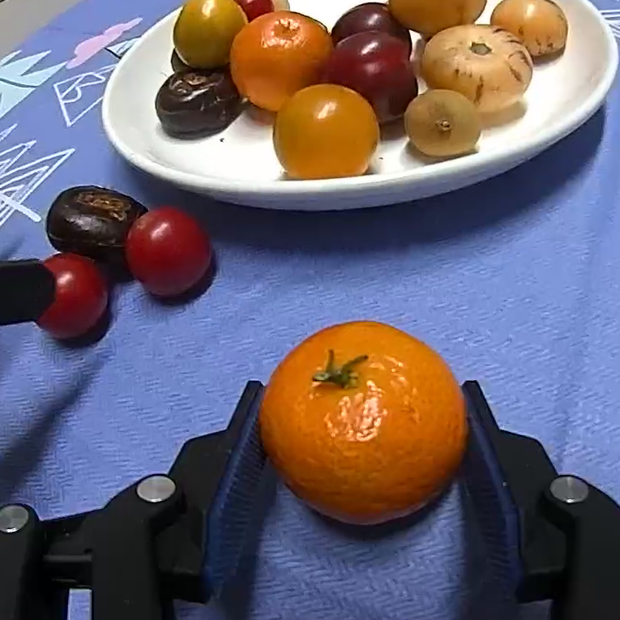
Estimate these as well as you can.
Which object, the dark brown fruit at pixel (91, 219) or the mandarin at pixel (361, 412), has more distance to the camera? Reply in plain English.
Of the dark brown fruit at pixel (91, 219) and the mandarin at pixel (361, 412), the one farther from the camera is the dark brown fruit.
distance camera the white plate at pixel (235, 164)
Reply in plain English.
The white plate at pixel (235, 164) lies at roughly 20.5 centimetres from the camera.
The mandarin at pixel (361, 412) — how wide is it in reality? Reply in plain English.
The mandarin at pixel (361, 412) is approximately 4.1 centimetres in width.
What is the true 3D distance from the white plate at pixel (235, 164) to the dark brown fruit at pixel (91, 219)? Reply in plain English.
The estimated distance from the dark brown fruit at pixel (91, 219) to the white plate at pixel (235, 164) is 6.7 centimetres.
